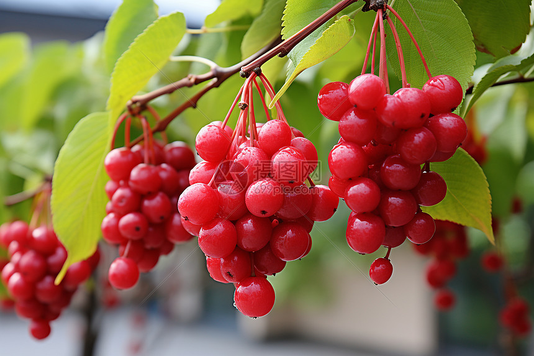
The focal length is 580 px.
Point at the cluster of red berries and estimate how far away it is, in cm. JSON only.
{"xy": [253, 204], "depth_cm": 13.0}
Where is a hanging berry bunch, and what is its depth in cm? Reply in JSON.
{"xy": [390, 150], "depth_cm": 13.8}
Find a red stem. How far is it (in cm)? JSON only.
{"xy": [412, 39], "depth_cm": 14.1}
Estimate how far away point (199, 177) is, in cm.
14.1
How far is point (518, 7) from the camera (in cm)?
17.1
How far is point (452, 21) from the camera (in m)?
0.150
